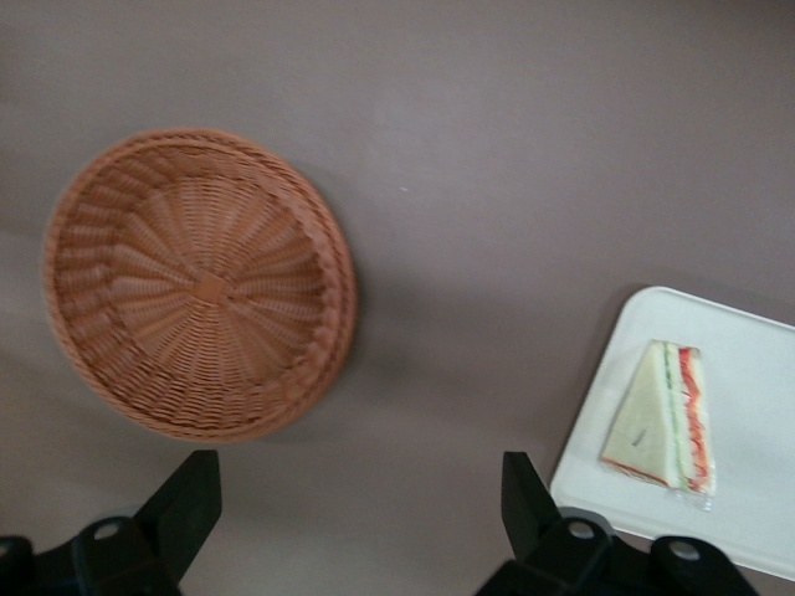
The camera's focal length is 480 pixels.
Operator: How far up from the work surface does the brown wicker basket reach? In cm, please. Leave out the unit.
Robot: 5.5
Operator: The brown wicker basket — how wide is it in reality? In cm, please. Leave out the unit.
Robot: 28.9
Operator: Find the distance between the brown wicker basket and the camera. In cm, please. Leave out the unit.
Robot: 48.0
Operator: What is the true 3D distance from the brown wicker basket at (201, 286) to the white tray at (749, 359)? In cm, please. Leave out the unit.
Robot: 55.9
